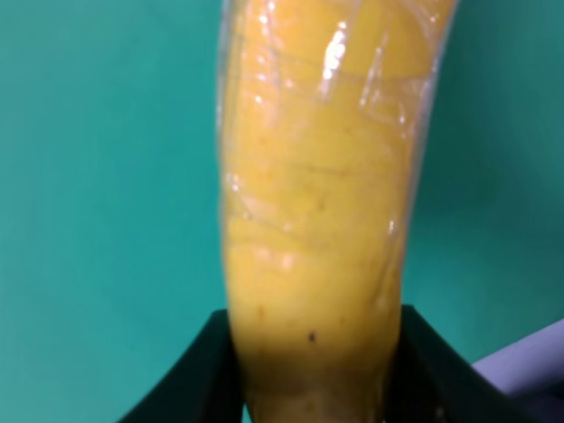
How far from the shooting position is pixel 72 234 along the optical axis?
1.004 ft

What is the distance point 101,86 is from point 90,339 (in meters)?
0.144

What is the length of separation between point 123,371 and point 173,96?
163 millimetres

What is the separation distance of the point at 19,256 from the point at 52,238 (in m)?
0.020

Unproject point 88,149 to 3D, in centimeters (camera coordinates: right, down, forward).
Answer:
(-10.4, -3.3, 29.7)

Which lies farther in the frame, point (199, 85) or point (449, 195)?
point (449, 195)

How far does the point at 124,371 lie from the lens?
0.328 metres

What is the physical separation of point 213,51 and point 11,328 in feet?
0.628

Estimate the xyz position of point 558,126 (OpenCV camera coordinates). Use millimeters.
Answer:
(164, -50, 329)

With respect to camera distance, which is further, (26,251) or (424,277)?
(424,277)

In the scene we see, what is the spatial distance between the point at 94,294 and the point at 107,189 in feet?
0.201

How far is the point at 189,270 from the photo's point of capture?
1.048 ft

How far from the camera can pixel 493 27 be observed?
0.309m

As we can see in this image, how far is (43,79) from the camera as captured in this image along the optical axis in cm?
28.7

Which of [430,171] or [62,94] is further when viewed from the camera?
[430,171]

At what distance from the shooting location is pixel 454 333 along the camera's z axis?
35.2cm

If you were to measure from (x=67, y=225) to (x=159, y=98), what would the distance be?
0.086 m

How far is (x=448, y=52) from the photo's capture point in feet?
1.014

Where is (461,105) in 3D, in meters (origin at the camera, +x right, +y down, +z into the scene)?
(0.103, -0.061, 0.317)

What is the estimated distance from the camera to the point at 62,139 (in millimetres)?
295

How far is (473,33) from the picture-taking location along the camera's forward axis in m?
0.308
